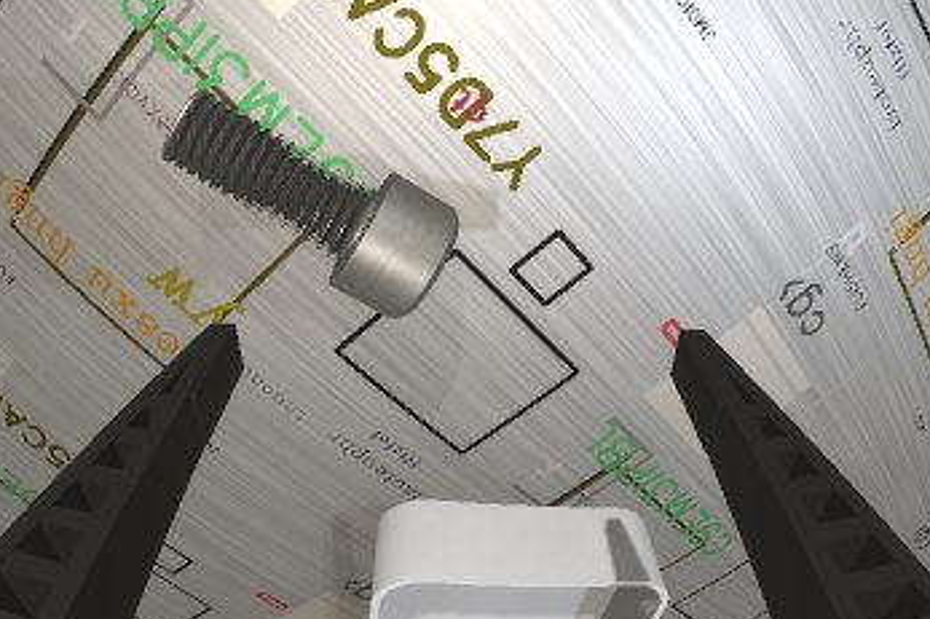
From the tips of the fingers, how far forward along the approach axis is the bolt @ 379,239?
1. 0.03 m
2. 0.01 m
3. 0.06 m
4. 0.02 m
1

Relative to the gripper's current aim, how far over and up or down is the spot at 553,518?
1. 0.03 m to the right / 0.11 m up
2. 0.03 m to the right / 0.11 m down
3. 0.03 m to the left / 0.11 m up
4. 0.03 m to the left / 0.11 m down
2

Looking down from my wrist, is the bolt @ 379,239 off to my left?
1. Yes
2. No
1

